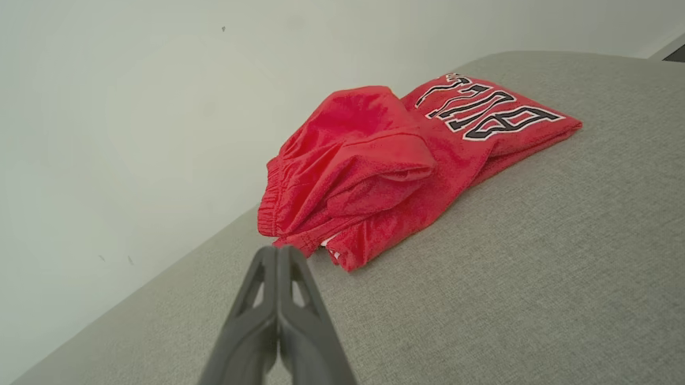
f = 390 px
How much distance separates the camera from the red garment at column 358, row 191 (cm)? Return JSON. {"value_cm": 27.9}
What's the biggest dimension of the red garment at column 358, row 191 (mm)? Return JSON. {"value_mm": 235}
